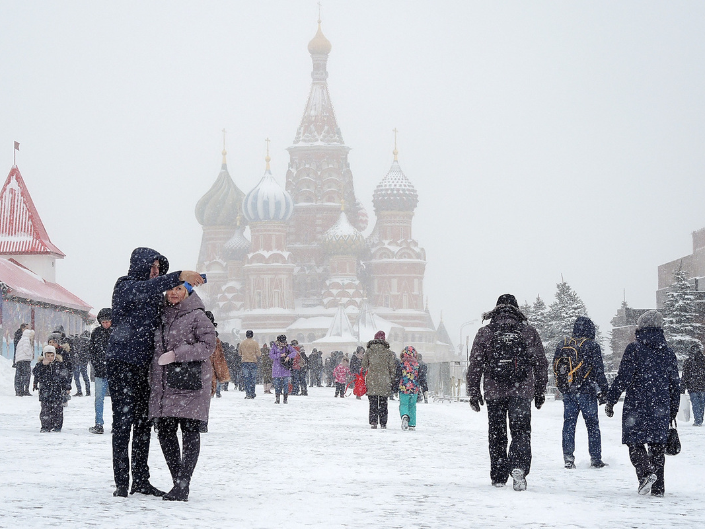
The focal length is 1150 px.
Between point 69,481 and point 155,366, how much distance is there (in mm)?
1609

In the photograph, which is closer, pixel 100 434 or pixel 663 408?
pixel 663 408

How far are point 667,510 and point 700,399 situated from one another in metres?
11.3

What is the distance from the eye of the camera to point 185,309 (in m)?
7.89

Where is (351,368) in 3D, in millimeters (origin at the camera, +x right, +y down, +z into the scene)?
(-18, 2863, 31578)

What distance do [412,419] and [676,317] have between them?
36.5m

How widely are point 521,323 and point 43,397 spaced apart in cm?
739

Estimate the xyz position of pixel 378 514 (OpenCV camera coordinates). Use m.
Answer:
(0.17, 1.60, 7.33)

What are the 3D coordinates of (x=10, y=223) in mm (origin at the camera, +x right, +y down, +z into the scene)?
(-15353, -1823, 51549)

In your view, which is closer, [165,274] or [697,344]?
[165,274]

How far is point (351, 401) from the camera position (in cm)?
2825

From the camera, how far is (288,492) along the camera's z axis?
856 cm

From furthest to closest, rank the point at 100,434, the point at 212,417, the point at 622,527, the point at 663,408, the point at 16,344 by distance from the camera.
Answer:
the point at 16,344, the point at 212,417, the point at 100,434, the point at 663,408, the point at 622,527

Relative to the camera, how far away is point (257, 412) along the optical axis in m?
20.3

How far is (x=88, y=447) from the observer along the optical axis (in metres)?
12.1

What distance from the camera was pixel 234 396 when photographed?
1098 inches

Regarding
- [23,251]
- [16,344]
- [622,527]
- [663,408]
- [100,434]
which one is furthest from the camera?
[23,251]

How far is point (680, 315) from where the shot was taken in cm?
5105

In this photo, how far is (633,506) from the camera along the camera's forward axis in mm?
8119

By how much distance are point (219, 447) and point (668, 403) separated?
5354 mm

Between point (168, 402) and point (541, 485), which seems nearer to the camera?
point (168, 402)

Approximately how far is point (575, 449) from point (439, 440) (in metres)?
1.92

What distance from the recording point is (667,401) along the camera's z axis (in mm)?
9102
